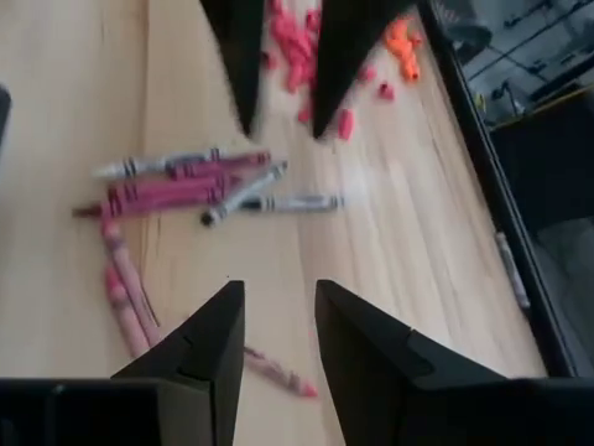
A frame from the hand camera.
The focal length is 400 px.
If this image were projected onto a see-through screen, is the pink crayon seen at (126,316) on the left or right for viewers behind the screen? Answer: right
If the silvery-grey crayon seen at (271,174) were moved to the other side of the pink crayon seen at (126,316), which way would it travel in the picture, right or left? Answer: left
